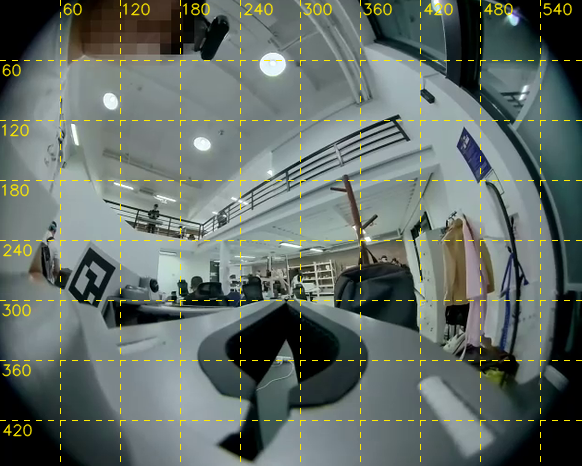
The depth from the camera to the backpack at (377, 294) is 0.4 m.
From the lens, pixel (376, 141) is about 2.1 m away.
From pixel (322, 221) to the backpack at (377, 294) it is 3.7 m.
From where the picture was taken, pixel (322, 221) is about 4.0 m away.
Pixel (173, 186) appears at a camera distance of 4.8 m.
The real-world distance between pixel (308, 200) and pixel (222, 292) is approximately 2.1 m.
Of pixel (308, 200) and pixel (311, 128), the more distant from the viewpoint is pixel (311, 128).
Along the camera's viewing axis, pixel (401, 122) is 1.8 m out.
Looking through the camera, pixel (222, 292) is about 1.6 m away.
